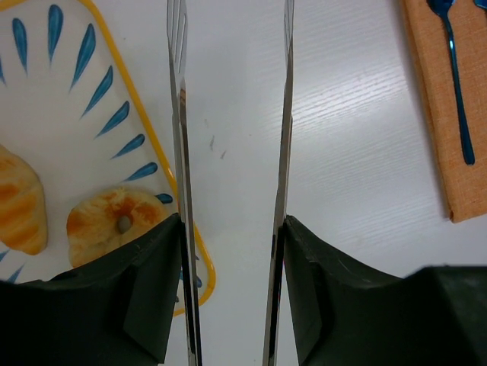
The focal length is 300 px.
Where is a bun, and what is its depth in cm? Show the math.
Position in the image: (115, 224)
Edge pixels: (68, 240), (155, 197)
Size in the image = √((155 - 68)² + (240 - 197)²) = 97 px
Physical size ≈ 9.5 cm
Distance = focal length × physical size / size in the image = 300 × 9.5 / 97 = 29.4 cm
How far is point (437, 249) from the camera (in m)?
0.343
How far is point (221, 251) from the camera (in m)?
0.337
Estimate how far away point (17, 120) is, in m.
0.298
